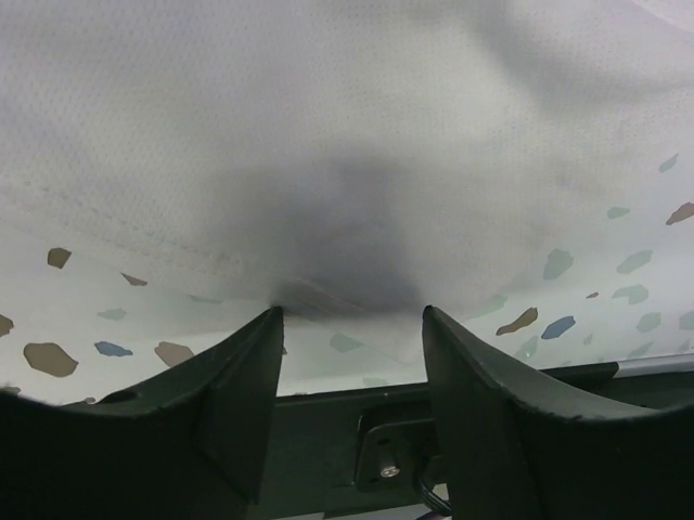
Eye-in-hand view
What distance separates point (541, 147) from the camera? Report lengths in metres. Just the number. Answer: 0.125
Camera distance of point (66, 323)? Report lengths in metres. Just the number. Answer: 0.136
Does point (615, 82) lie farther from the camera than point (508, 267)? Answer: no
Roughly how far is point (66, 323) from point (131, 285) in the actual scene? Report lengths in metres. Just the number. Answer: 0.028
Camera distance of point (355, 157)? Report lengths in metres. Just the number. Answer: 0.117
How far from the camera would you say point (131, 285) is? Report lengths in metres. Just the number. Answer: 0.131
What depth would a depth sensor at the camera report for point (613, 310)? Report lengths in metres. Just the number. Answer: 0.184
